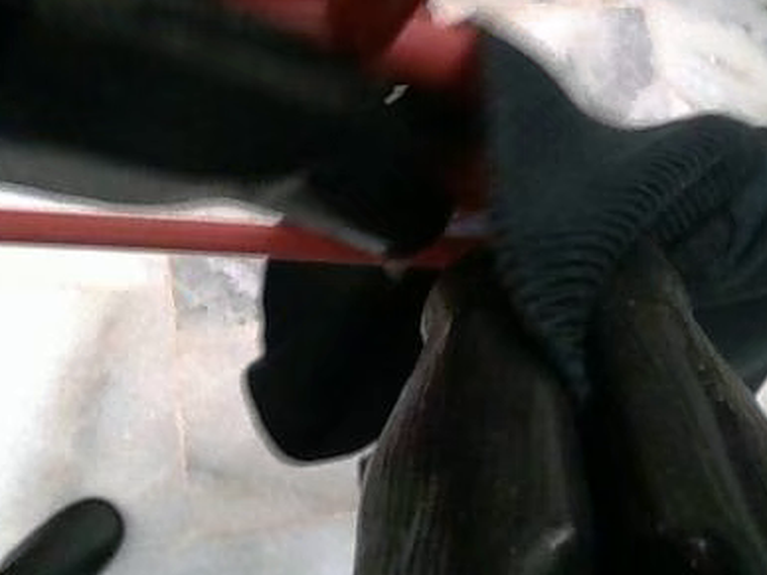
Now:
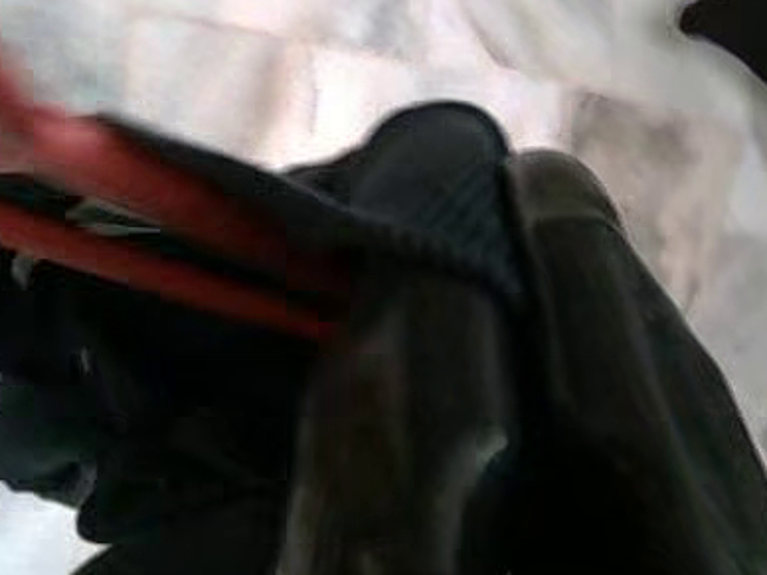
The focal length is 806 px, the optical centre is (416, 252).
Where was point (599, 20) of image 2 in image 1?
out of view
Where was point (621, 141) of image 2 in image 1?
out of view
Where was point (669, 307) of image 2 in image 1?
on the gripper
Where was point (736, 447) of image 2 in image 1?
on the gripper
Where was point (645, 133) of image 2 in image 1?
out of view
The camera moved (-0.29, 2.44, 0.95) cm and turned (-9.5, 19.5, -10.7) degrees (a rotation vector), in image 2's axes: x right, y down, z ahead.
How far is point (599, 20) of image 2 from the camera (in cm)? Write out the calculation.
Match in image 1: out of view, so can't triangulate
Depth by eye ≈ 112.6 cm
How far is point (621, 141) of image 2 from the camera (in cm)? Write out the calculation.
Match in image 1: out of view, so can't triangulate
Depth by eye ≈ 112.6 cm
